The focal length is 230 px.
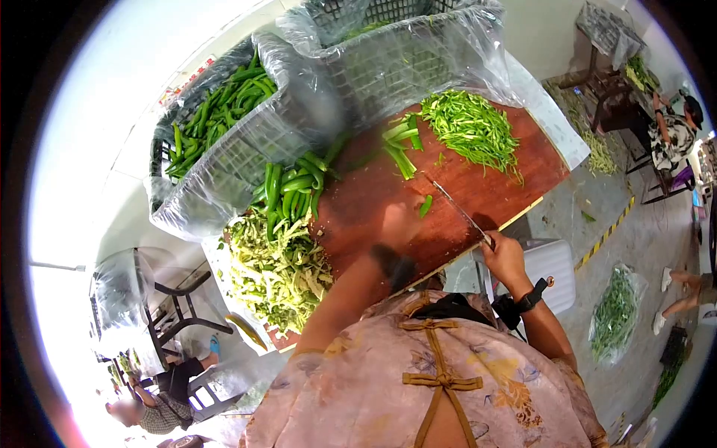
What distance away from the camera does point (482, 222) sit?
1.661 ft

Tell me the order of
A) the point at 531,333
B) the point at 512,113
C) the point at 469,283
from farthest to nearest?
the point at 469,283 > the point at 512,113 > the point at 531,333

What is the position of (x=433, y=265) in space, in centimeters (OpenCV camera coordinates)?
(12.7, 6.6, 52.5)

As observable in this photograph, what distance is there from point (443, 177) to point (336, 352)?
458 mm

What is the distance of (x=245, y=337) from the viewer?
1.788ft

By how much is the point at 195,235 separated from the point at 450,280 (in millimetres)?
1140

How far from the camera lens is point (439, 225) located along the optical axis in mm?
525

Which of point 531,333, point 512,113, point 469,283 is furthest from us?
point 469,283

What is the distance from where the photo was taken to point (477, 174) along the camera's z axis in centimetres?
52.2

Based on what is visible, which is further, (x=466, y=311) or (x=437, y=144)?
(x=437, y=144)

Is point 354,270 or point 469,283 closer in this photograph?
point 354,270

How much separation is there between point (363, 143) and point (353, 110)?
9.4 centimetres

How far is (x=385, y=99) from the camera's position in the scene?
0.509 meters

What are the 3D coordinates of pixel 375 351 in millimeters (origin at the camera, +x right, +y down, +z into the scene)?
(-4, 125, 229)

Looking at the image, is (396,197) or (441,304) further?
(396,197)

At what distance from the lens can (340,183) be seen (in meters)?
0.549

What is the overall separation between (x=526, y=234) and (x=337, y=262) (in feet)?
3.769

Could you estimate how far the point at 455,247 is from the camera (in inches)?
20.33

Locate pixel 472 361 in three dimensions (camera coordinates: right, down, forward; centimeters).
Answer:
(10.4, 13.8, 21.3)

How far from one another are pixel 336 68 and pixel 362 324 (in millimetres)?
429

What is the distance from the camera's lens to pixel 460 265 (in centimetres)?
124.8

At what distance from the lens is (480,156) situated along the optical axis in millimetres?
515

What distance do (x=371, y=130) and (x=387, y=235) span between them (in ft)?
0.968
